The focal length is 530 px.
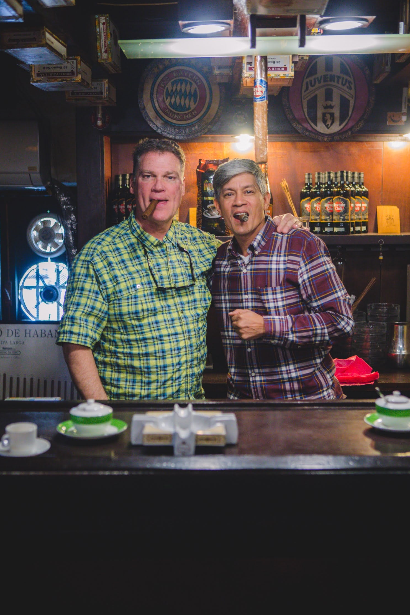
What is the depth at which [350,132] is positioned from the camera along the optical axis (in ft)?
10.6

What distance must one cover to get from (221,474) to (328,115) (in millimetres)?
2637

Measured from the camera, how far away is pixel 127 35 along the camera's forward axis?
10.9 ft

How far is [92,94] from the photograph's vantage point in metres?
2.92

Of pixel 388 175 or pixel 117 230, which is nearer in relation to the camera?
pixel 117 230

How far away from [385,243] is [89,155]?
188 cm

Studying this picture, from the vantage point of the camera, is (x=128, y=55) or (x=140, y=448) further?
(x=128, y=55)

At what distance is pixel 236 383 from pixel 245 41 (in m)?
1.36

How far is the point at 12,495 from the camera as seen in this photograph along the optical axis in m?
1.26

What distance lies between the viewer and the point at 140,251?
7.27 ft

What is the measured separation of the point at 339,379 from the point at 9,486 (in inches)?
83.1

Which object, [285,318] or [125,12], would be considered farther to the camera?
[125,12]

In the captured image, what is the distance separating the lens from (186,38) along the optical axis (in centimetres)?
207

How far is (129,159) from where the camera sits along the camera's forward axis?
351 cm

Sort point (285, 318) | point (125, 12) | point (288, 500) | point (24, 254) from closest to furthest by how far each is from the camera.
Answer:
point (288, 500) → point (285, 318) → point (125, 12) → point (24, 254)

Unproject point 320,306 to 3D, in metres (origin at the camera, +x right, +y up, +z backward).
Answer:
(0.48, 0.01, -2.21)

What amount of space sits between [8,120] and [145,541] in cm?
323

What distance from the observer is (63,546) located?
1308 millimetres

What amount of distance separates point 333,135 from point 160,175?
57.9 inches

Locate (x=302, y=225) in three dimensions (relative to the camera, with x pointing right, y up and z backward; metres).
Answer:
(0.46, 0.39, -2.52)

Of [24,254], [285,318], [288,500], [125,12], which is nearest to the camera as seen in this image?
[288,500]

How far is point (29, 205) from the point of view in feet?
13.8

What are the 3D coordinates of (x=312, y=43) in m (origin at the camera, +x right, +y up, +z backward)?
(0.41, 1.02, -2.06)
